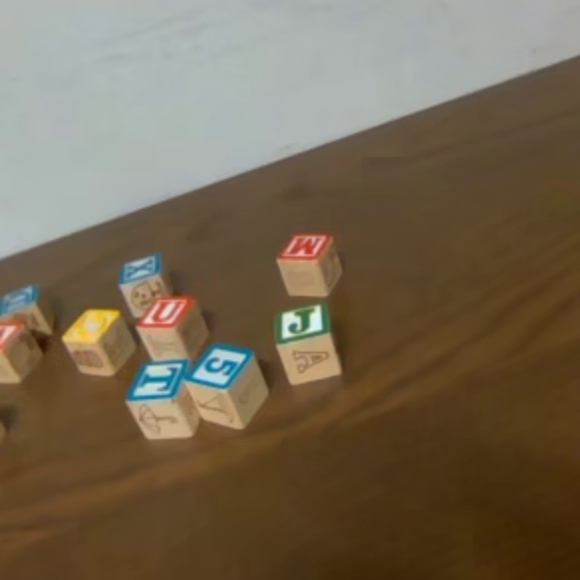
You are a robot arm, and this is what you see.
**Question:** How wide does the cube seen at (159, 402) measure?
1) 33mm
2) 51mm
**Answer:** 1

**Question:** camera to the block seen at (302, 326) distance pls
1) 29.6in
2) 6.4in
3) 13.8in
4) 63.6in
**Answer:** 3

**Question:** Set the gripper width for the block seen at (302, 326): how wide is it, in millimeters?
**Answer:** 30mm

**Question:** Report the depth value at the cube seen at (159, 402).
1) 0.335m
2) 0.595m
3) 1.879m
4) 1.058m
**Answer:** 1

